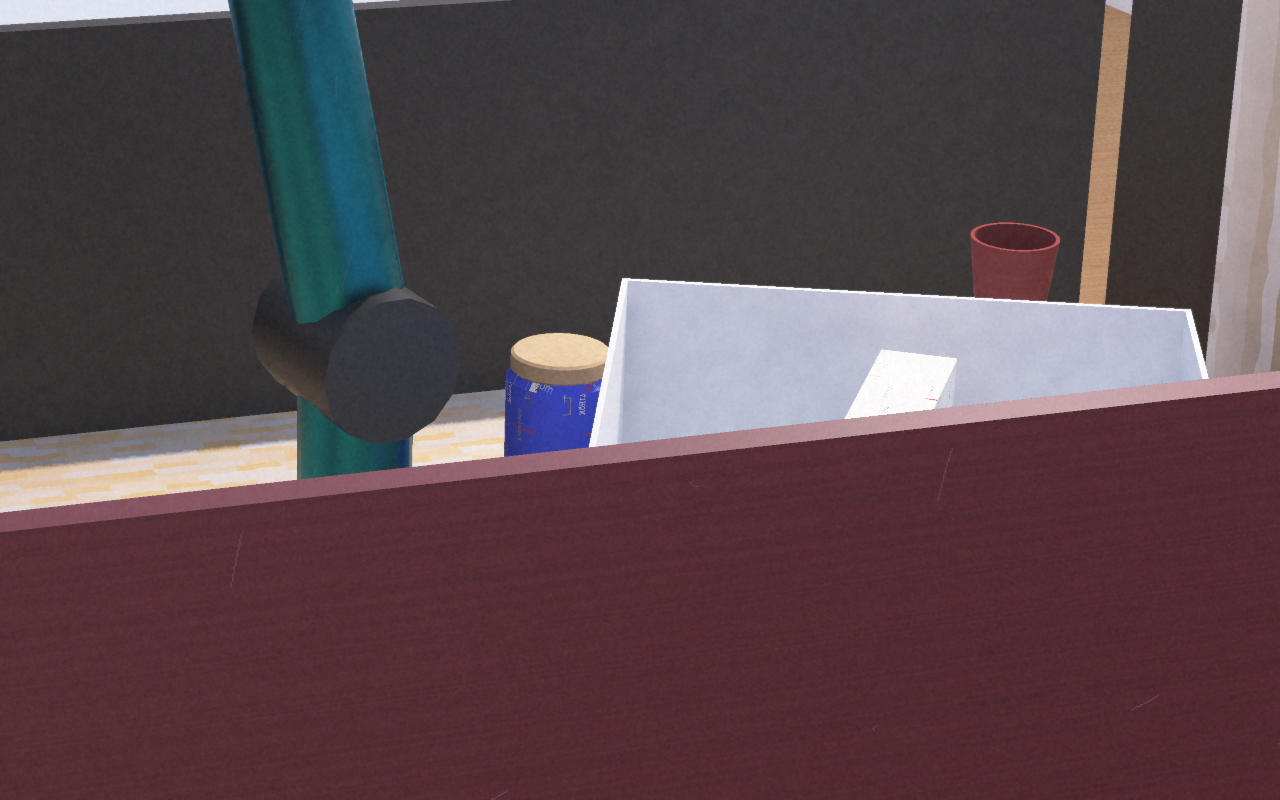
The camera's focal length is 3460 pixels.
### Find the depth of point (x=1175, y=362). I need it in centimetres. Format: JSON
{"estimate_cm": 244}

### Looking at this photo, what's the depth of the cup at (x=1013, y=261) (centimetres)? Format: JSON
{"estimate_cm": 265}

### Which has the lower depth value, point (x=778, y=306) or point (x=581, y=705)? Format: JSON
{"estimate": "point (x=581, y=705)"}

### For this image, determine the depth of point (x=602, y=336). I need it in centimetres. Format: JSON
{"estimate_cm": 285}

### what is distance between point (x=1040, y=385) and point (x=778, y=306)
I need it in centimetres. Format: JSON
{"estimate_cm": 19}

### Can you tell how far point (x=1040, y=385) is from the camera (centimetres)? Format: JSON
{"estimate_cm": 245}

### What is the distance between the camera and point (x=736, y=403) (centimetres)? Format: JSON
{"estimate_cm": 247}

